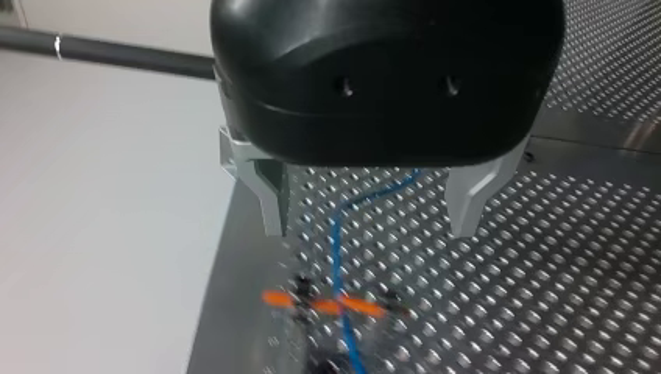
For this photo, is the point at [108, 31] or the point at [638, 271] closer to the camera?
A. the point at [638, 271] B. the point at [108, 31]
=> A
I need to know which is nearer the camera, the point at [81, 158] or the point at [190, 345].
A. the point at [81, 158] B. the point at [190, 345]
=> B
Tell me: the point at [471, 340] or the point at [38, 55], which is nearer the camera?
A. the point at [471, 340] B. the point at [38, 55]
=> A
The point at [166, 326] closer than 0.16m to the lens?
A. No B. Yes
=> A
Please compute the straight-line distance between the point at [81, 158] and the point at [108, 31].
A. 0.13m B. 0.27m
=> B
How far is the point at [190, 345] located from the point at [38, 55]?
A. 0.81m B. 0.16m C. 0.28m D. 0.48m
=> D
If you stretched a string from the point at [638, 271] straight to the point at [471, 340], how long would it be?
A. 0.09m B. 0.18m C. 0.37m D. 0.76m
=> B
